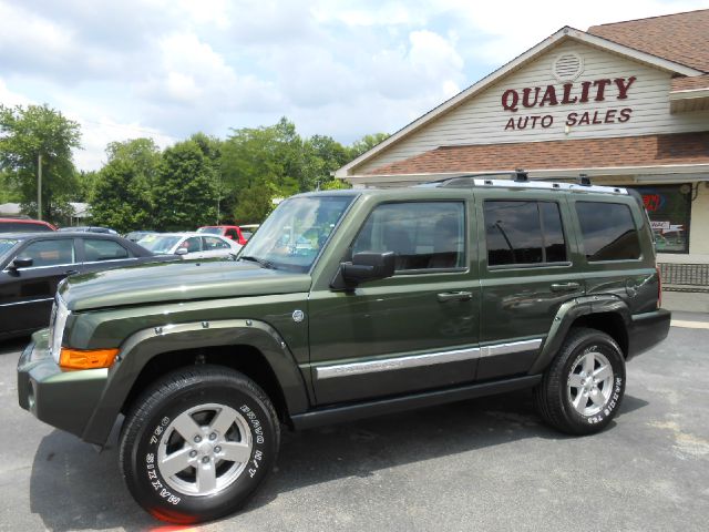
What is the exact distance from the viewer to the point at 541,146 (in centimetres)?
1420

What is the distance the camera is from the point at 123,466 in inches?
112

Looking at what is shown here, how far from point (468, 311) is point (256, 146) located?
237 feet

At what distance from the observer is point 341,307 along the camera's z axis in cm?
332

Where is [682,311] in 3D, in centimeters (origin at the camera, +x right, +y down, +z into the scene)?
(624, 87, 1048)

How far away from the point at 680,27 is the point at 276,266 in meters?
17.5

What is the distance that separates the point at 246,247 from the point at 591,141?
39.1 ft

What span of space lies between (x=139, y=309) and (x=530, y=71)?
46.4 ft

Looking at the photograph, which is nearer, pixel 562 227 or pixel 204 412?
pixel 204 412

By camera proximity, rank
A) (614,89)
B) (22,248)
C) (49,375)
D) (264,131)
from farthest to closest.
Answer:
(264,131)
(614,89)
(22,248)
(49,375)

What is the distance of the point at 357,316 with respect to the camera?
337cm

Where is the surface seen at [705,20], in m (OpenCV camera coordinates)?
(10.22, -7.15, 16.08)

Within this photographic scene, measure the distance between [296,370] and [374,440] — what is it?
129 centimetres

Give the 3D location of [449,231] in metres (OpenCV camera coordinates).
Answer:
(0.65, -0.24, 3.81)

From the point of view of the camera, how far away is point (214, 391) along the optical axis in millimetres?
3002

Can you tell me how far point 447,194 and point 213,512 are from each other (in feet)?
8.10

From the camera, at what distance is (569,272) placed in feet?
13.9

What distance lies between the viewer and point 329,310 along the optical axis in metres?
3.29

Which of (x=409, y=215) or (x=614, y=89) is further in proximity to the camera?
(x=614, y=89)

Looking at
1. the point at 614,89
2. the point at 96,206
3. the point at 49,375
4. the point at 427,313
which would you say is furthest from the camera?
the point at 96,206

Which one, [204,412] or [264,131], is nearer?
[204,412]

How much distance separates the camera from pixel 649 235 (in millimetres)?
4816

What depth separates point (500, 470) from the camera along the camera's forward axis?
3.67 meters
